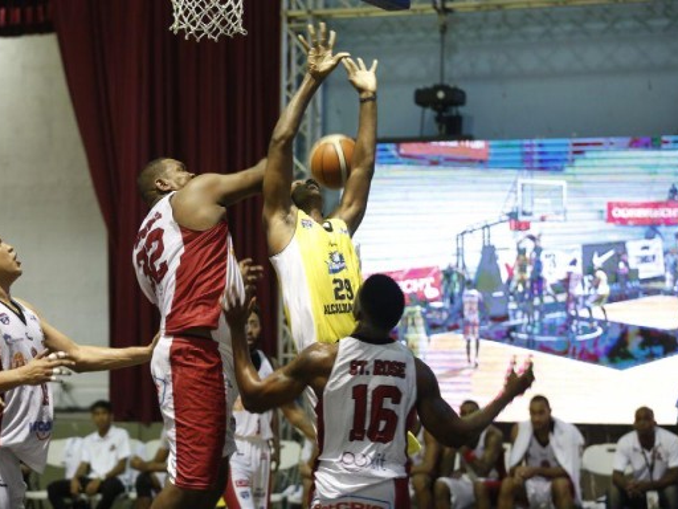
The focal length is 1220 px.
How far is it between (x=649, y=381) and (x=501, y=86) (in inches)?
139

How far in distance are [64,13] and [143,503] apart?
5633 millimetres

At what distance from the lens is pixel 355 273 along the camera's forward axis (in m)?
6.24

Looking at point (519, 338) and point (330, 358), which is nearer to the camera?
point (330, 358)

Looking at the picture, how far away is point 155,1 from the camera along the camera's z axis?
13270mm

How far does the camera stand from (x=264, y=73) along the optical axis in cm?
1303

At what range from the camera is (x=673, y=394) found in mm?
11414

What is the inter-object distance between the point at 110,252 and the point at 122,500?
298 cm

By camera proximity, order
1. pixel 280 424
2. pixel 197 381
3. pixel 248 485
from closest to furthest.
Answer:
pixel 197 381 < pixel 248 485 < pixel 280 424

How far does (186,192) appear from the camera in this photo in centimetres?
571

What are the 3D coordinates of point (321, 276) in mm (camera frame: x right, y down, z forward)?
(-89, 109, 6085)

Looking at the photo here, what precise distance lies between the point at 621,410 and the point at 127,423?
522cm

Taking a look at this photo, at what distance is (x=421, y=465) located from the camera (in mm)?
10828

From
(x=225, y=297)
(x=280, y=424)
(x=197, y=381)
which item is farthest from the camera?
(x=280, y=424)

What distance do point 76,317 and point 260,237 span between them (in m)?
2.76

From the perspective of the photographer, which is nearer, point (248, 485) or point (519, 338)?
point (248, 485)

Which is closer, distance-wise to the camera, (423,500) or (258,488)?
(258,488)

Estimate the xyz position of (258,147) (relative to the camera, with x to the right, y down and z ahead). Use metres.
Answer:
(-0.85, -1.13, 12.93)

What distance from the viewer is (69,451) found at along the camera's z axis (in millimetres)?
11990

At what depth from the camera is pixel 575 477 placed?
10.5 metres

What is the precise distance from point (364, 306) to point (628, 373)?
7.12 metres

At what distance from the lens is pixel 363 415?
4.93m

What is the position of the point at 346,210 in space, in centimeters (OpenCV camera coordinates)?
(4, -24, 649)
